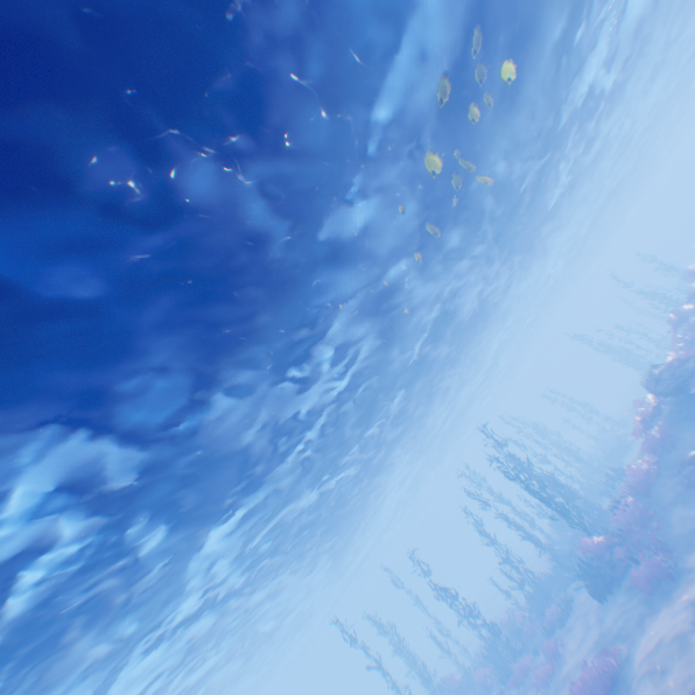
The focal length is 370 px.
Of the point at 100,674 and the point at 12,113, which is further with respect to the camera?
the point at 100,674

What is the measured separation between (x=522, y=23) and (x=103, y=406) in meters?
15.5

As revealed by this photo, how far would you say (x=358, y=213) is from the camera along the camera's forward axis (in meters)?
10.4

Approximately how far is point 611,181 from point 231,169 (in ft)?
131

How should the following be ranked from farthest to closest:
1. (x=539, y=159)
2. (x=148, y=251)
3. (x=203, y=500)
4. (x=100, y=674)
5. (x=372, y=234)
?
(x=539, y=159)
(x=100, y=674)
(x=203, y=500)
(x=372, y=234)
(x=148, y=251)

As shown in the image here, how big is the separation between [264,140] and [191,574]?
53.4 ft

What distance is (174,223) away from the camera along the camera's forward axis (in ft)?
22.0

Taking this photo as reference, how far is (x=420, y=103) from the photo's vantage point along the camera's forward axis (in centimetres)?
970

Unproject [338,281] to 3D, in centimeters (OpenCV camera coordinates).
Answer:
(-28, -204, 1149)

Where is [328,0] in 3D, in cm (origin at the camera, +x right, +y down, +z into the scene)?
(-35, -617, 648)

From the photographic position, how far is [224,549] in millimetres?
16380

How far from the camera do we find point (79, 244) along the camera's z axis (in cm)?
580

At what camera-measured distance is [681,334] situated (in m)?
20.2

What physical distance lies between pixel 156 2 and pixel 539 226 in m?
25.4

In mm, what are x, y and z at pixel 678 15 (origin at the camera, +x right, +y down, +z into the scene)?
(19443, -19542, 21615)

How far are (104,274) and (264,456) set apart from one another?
31.7ft

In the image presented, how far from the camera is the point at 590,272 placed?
6524cm

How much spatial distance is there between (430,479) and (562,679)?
45.9 m

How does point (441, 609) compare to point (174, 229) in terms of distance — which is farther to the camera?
point (441, 609)

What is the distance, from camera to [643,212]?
7700 cm

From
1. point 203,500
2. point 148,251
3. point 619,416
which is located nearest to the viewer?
point 148,251

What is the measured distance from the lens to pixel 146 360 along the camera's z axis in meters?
7.95

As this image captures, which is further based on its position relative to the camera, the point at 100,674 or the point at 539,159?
the point at 539,159
